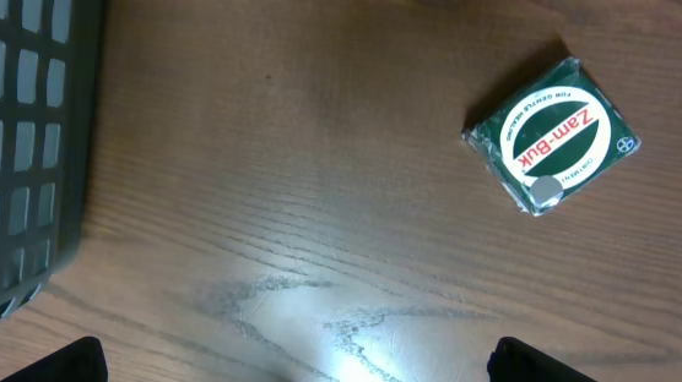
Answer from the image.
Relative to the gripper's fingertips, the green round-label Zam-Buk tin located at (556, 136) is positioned 0.144m to the right, 0.019m up and 0.143m forward.
